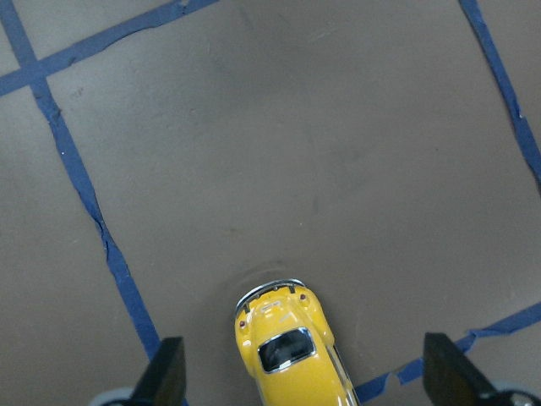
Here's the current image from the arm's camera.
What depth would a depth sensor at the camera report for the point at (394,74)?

0.220 metres

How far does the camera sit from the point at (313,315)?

0.200 metres

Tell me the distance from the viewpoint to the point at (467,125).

0.221 metres

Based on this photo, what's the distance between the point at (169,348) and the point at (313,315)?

0.086 metres

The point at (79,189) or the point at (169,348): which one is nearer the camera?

the point at (169,348)

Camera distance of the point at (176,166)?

0.219 metres

